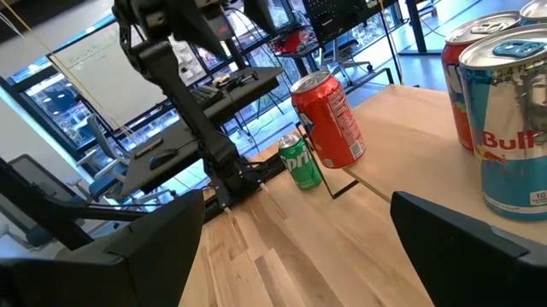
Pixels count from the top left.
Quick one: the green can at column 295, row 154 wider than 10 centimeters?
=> Nope.
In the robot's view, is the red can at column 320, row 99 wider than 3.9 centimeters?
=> Yep.
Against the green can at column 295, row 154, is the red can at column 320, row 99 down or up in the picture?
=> Up.
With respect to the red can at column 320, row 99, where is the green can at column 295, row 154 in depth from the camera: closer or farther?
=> Farther.
